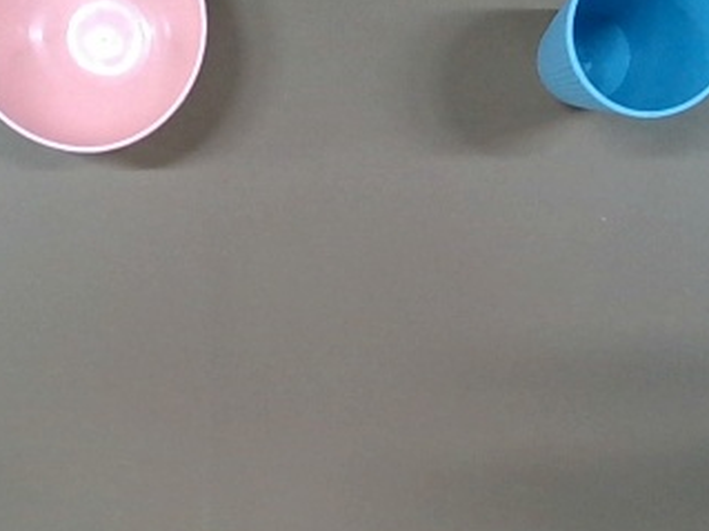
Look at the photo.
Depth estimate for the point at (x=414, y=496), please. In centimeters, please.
It's about 54.7 cm away.
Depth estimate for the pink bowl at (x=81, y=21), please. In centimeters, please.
It's about 50.5 cm away.
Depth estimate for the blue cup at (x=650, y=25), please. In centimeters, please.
It's about 49.4 cm away.
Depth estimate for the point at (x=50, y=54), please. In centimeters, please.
It's about 50.3 cm away.
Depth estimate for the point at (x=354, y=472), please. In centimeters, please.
It's about 54.4 cm away.
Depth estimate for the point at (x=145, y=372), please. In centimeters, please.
It's about 53.2 cm away.
